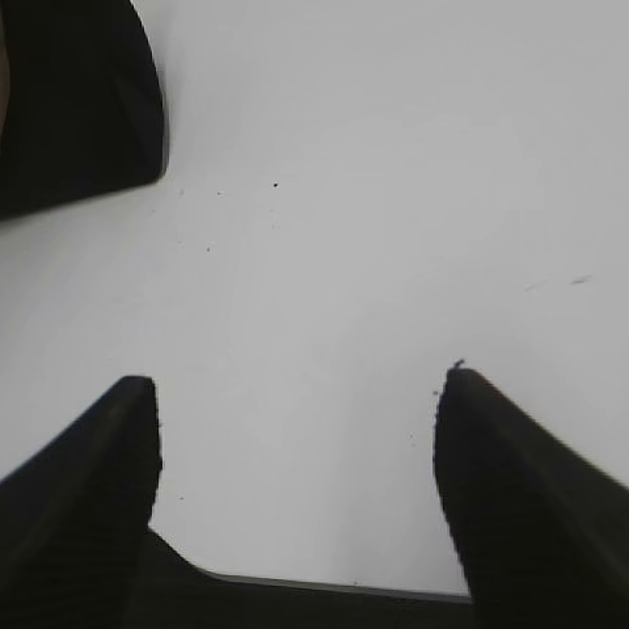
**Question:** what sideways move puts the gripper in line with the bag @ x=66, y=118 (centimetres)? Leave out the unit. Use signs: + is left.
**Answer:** 15.4

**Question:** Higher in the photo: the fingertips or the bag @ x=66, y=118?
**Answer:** the bag @ x=66, y=118

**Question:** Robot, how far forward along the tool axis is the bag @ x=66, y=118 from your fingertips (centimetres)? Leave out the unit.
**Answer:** 36.2

